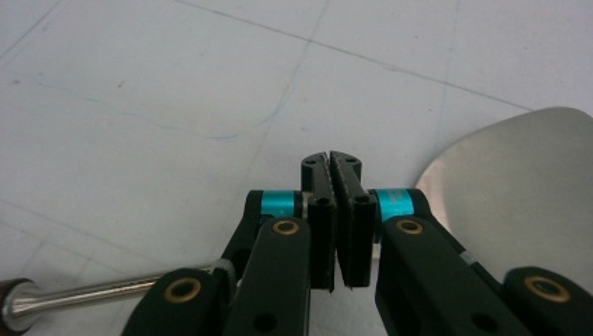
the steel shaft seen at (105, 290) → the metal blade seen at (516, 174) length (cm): 17.1
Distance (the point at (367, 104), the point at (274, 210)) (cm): 8.6
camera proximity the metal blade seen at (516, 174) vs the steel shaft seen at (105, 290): steel shaft
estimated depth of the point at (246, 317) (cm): 4.6
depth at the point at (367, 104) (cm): 14.4
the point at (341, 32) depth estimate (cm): 16.2
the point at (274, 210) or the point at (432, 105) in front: point at (274, 210)
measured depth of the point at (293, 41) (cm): 15.7
